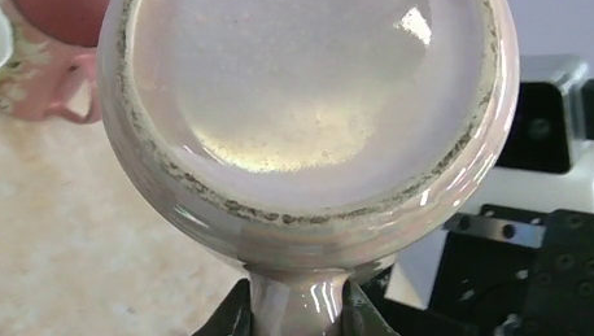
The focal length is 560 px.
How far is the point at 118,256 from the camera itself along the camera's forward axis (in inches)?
19.94

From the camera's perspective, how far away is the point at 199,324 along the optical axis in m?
0.525

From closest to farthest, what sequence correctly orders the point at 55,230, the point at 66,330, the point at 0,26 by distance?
the point at 0,26 < the point at 66,330 < the point at 55,230

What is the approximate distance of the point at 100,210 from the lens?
0.517m

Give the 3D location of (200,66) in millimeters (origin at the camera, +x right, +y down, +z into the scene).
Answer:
(-18, -19, 109)

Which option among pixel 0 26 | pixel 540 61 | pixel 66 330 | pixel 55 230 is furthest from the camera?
pixel 55 230

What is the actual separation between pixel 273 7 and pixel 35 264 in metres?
0.419

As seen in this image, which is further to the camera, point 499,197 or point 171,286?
point 171,286

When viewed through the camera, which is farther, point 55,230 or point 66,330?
point 55,230

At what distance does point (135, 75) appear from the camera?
10.8 centimetres

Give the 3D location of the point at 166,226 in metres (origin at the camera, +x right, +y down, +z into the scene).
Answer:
(-0.129, 0.058, 0.554)

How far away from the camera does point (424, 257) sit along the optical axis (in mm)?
780

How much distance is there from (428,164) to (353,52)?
26 millimetres

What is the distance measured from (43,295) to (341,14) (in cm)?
42.1

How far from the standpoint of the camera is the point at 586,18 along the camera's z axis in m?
0.615

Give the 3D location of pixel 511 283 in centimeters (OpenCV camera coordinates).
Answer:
(8.8, 4.7, 22.6)

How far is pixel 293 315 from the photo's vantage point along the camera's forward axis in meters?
0.114

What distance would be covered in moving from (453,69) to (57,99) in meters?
0.451

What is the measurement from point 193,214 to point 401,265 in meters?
0.699

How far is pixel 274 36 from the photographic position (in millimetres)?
110

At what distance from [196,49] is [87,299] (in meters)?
0.415

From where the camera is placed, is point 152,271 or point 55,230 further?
point 152,271

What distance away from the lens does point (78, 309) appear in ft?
1.507
